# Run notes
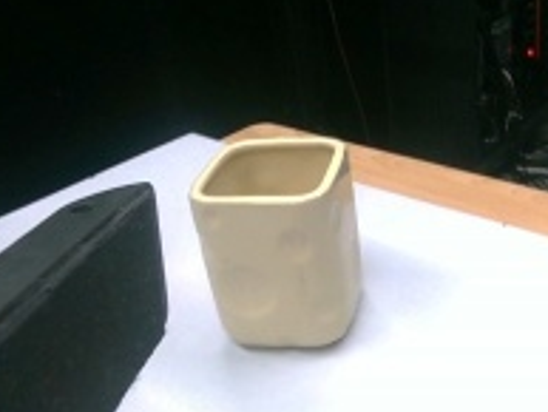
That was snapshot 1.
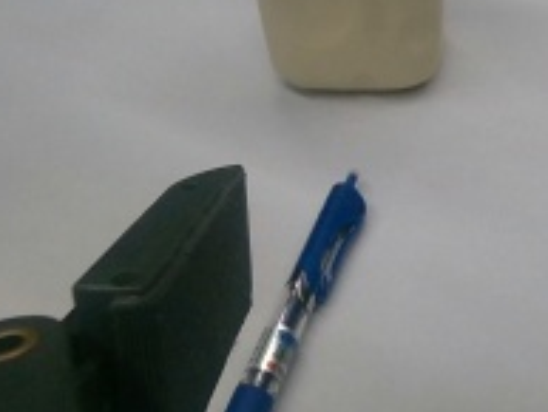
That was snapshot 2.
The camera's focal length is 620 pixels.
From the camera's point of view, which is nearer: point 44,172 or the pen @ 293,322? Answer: the pen @ 293,322
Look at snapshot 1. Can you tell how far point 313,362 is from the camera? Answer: approx. 37.5 cm
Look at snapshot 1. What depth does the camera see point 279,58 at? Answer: approx. 159.4 cm
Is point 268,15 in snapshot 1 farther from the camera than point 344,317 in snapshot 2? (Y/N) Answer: Y
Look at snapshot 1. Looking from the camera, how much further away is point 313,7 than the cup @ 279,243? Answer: approx. 119.5 cm
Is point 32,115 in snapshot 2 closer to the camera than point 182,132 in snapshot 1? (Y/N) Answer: Y
